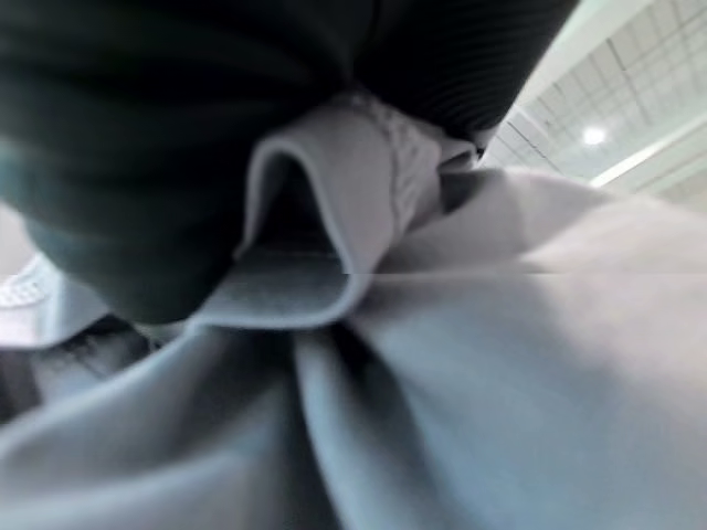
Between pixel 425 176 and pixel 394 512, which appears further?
pixel 425 176

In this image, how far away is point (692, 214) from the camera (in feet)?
0.271

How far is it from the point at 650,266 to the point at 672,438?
3.8cm

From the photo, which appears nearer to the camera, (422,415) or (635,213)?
(422,415)

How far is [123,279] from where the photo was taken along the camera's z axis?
6.7cm

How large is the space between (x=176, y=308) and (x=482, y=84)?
0.089 meters

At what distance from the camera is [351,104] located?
65mm

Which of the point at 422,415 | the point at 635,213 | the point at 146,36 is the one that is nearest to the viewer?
the point at 146,36

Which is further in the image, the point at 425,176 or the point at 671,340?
the point at 425,176

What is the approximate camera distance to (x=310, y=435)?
0.224 ft

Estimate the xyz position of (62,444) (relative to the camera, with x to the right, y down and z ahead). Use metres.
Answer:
(-0.054, 0.032, 0.068)

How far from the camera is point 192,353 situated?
7.7 cm

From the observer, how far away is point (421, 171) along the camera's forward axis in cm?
7.7

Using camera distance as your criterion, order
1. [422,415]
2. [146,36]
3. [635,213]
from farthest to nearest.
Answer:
[635,213] → [422,415] → [146,36]

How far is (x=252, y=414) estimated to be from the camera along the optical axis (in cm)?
7.2

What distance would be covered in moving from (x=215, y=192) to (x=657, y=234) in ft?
0.310

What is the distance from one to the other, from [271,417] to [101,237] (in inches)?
1.82

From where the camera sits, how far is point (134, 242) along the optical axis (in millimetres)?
62

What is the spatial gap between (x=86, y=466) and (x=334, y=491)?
4.7cm

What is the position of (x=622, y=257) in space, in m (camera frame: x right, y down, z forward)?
(0.059, -0.005, 0.072)

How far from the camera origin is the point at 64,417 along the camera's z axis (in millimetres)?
71

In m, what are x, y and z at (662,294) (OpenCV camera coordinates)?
(0.059, 0.002, 0.063)
